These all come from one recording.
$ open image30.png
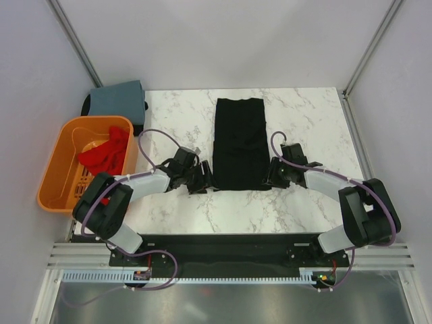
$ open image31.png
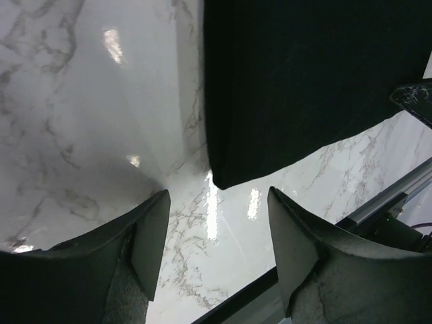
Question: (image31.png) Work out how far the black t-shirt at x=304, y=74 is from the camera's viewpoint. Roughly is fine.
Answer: roughly 158 mm

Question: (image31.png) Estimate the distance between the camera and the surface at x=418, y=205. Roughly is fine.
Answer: roughly 671 mm

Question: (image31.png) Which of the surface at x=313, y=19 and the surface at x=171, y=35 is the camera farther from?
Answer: the surface at x=313, y=19

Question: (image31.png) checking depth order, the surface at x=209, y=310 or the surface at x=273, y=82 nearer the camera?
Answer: the surface at x=273, y=82

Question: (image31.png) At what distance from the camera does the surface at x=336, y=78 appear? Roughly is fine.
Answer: roughly 180 mm

